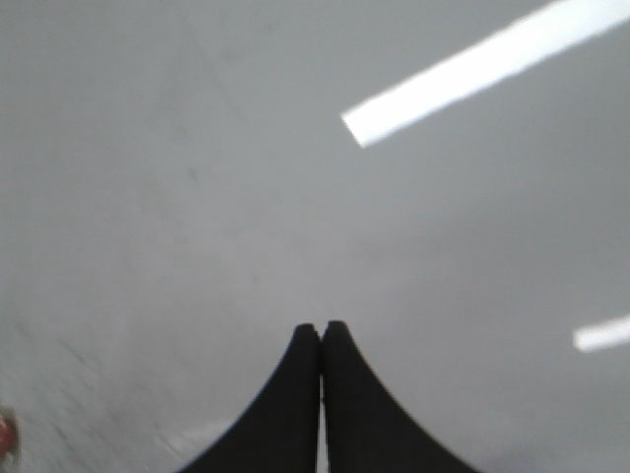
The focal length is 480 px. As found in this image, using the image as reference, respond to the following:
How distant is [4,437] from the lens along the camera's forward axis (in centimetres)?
33.4

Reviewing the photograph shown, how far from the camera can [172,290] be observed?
0.964 ft

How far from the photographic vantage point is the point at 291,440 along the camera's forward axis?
6.8cm

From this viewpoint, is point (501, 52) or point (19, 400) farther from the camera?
point (19, 400)

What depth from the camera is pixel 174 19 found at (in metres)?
0.321

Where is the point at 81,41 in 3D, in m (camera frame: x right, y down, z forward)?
(-0.174, -0.135, 0.355)

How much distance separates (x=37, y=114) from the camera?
14.40 inches

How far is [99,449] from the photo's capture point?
30.0 centimetres

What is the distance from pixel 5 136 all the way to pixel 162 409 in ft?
0.823

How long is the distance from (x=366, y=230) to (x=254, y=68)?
0.123 meters

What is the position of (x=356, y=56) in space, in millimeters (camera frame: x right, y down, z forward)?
(21, -92, 263)

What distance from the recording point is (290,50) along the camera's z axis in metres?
0.281

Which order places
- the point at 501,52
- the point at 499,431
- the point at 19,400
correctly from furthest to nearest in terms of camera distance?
the point at 19,400 > the point at 501,52 > the point at 499,431

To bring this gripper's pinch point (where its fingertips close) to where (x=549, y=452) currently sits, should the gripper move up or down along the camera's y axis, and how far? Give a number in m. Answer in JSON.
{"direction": "down", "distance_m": 0.062}

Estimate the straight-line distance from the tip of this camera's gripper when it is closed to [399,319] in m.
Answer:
0.124

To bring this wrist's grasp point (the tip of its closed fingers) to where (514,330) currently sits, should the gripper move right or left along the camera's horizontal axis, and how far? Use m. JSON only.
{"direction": "right", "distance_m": 0.085}

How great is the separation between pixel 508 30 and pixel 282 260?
16.1 centimetres

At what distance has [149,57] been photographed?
32.6 cm

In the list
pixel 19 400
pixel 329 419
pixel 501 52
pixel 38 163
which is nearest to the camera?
pixel 329 419

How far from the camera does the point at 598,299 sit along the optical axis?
0.662 ft

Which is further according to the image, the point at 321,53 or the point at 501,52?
the point at 321,53

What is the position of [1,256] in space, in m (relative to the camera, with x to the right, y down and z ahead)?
(-0.236, 0.023, 0.362)

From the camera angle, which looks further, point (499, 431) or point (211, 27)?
point (211, 27)

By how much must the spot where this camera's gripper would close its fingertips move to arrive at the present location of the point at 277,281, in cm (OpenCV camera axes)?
(-2.4, -0.1, 14.8)

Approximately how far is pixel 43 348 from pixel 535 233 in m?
0.317

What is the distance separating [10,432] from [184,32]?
0.971 ft

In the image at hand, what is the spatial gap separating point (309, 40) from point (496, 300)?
17.3 cm
